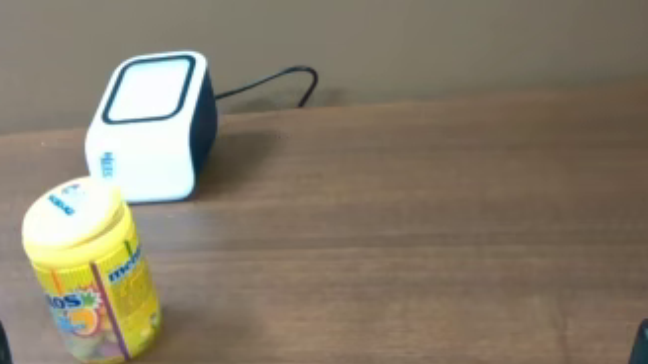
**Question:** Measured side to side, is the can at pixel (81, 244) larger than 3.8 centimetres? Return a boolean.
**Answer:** true

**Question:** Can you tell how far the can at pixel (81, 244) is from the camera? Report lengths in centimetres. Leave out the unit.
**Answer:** 32.6

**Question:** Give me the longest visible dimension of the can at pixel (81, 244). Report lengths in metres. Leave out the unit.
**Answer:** 0.103

